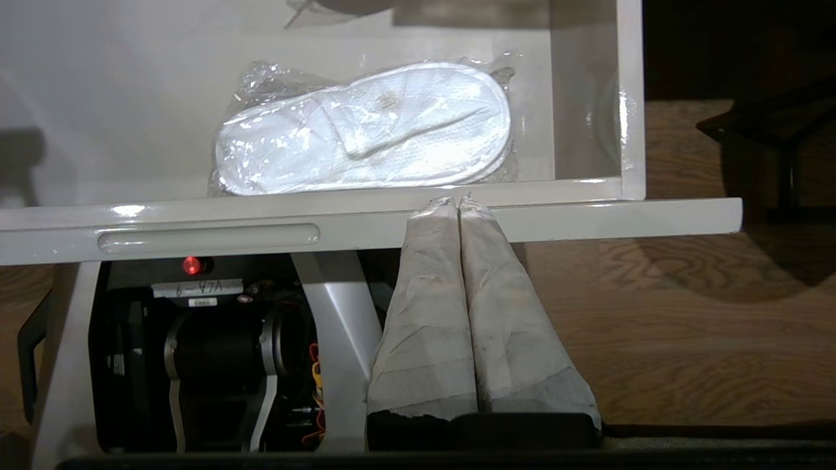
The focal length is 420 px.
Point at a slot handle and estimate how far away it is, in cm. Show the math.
Pixel: (208, 237)
Opposite edges: (98, 246), (319, 236)
Size in pixels = √((319 - 98)² + (246 - 236)²) = 221 px
Actual size ≈ 11.7 cm
Distance = focal length · actual size / size in pixels = 420 · 11.7 / 221 = 22.2 cm
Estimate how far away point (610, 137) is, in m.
0.267
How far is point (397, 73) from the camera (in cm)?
37.0
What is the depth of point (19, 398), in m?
0.843
